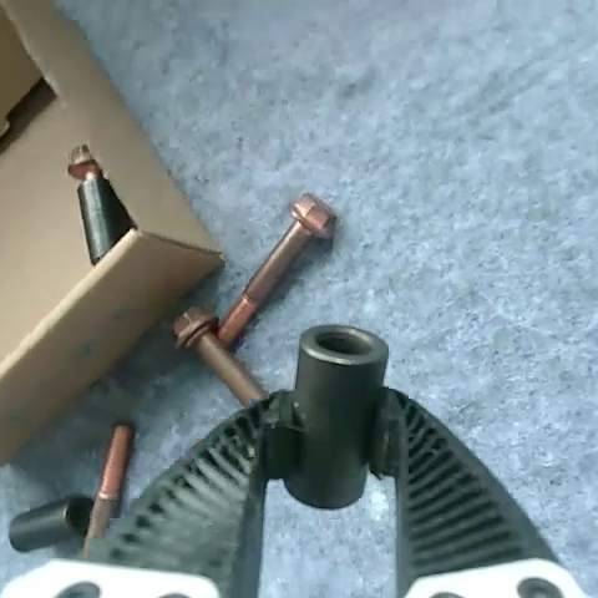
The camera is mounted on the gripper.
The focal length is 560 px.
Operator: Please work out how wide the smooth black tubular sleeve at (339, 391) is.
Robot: Best guess: 1.6 cm.
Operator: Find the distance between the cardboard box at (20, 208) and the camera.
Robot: It's 27.4 cm away.
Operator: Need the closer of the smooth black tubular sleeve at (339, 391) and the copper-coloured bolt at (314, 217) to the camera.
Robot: The smooth black tubular sleeve is closer.
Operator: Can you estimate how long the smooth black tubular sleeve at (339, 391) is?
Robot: I make the smooth black tubular sleeve at (339, 391) about 3.9 cm.
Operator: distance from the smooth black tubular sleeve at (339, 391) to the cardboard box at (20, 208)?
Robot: Approximately 23.9 cm.
